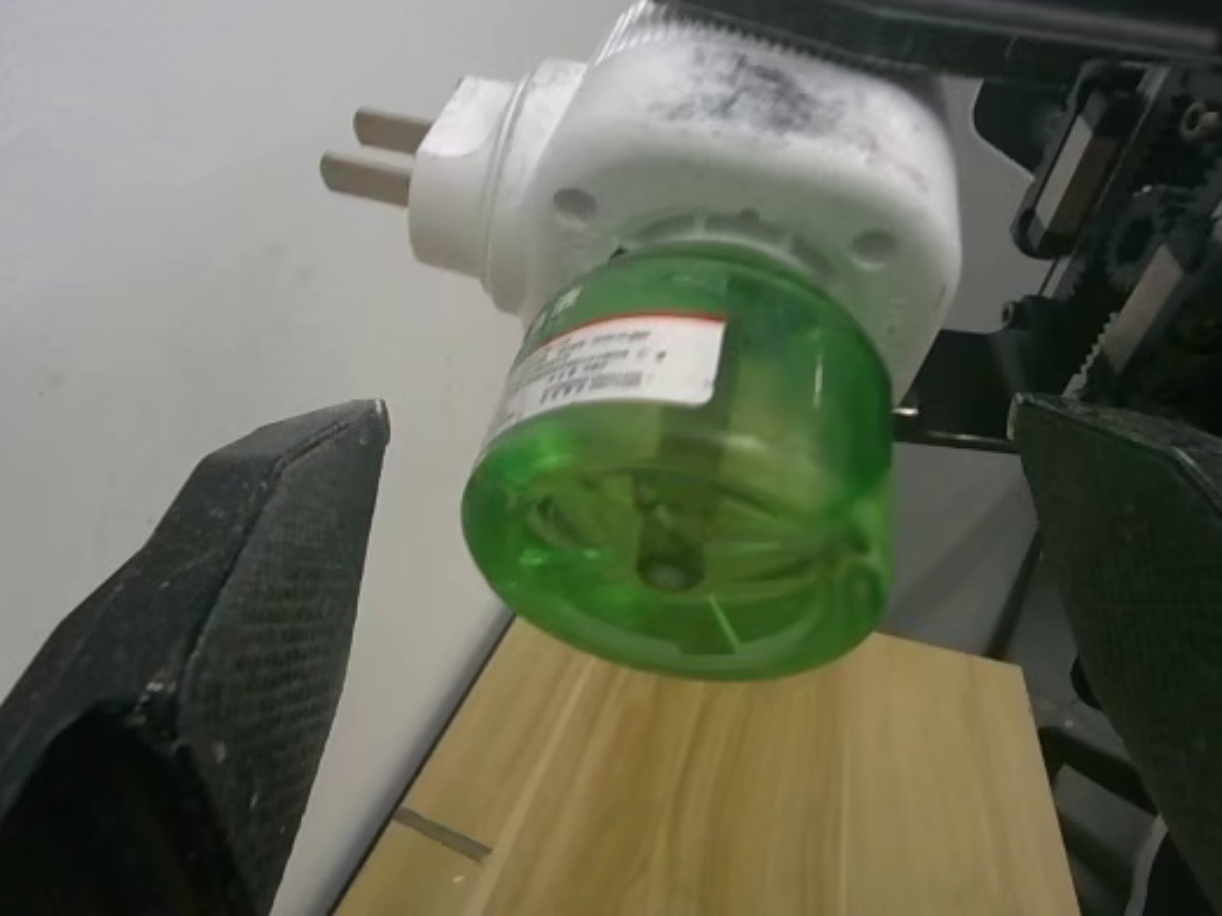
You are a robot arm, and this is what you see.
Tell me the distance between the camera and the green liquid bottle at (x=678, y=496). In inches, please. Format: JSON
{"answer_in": 3.2}
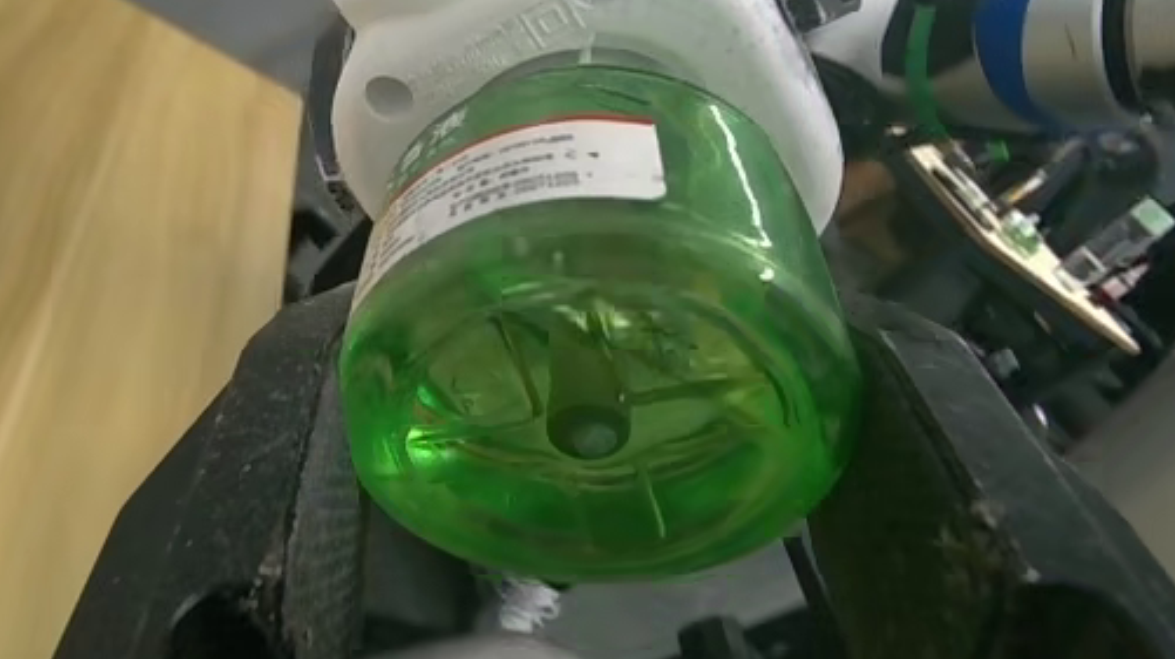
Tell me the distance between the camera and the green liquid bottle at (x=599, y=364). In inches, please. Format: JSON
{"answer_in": 2.8}
